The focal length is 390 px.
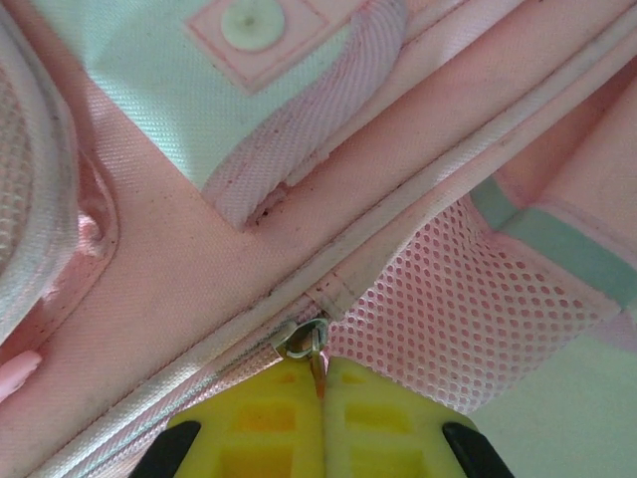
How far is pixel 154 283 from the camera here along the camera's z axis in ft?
0.313

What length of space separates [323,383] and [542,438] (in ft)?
0.460

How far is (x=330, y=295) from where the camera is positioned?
0.092 meters

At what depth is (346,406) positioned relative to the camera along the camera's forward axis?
69 mm

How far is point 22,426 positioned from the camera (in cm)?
8.9

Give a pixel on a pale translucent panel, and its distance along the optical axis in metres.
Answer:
(140,90), 0.091 metres

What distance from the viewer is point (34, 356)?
0.092 m

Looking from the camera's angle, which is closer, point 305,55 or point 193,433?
point 193,433

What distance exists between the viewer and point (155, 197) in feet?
0.329

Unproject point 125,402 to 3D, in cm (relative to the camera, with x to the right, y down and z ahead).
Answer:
(-4.4, 3.8, 9.0)

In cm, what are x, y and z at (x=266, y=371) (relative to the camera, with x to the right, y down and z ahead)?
(-1.1, 2.8, 8.1)

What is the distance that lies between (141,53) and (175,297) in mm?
58

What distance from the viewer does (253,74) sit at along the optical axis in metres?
0.085

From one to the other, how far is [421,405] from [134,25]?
0.101 metres

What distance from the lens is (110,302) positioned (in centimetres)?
9.6

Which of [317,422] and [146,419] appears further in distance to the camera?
[146,419]

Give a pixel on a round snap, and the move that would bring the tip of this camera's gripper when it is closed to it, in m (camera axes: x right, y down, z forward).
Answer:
[251,20], offset (-0.016, -0.082, -0.009)

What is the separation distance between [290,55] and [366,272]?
0.052 m
